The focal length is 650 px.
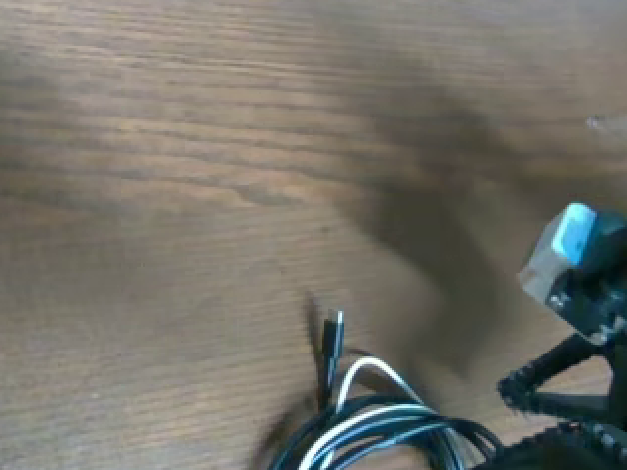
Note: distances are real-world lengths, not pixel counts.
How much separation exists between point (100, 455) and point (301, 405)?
0.103m

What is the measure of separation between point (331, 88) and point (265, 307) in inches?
6.16

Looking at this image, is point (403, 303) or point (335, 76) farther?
point (335, 76)

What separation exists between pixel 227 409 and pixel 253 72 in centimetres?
19.9

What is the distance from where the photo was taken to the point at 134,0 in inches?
14.49

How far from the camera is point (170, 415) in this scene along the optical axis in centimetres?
29.6

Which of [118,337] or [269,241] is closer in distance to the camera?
[118,337]

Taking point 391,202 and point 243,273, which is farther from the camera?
point 391,202

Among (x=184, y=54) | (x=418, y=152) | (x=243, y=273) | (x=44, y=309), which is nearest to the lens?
(x=44, y=309)

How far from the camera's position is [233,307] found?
331 millimetres

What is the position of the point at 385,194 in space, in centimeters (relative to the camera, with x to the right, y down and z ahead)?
(4.3, -2.5, 40.6)

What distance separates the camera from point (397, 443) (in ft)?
1.066

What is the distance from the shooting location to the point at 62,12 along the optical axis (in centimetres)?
34.2

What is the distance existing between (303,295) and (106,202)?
116 mm

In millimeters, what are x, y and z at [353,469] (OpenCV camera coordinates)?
(19, 119, 332)

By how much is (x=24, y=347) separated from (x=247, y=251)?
0.123 metres

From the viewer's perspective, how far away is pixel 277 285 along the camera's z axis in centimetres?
34.8

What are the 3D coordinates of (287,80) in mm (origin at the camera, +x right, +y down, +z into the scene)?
(-17, -95, 401)

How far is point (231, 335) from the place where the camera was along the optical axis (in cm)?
32.5

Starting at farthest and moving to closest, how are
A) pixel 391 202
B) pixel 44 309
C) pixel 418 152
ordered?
pixel 418 152 > pixel 391 202 > pixel 44 309

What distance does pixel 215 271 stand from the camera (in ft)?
1.092

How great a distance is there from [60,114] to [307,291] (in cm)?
16.0

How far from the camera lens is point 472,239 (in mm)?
427
